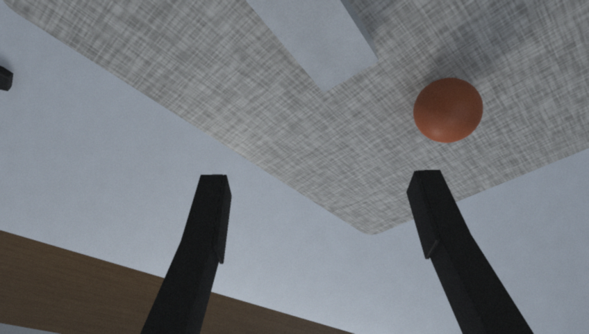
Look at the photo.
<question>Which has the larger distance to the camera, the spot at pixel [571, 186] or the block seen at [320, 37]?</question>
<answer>the spot at pixel [571, 186]</answer>
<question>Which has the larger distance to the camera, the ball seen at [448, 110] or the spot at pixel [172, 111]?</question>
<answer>the spot at pixel [172, 111]</answer>
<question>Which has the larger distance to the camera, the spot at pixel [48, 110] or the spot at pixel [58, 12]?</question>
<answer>the spot at pixel [48, 110]</answer>
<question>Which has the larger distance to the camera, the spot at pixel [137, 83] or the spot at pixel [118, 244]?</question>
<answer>the spot at pixel [118, 244]</answer>
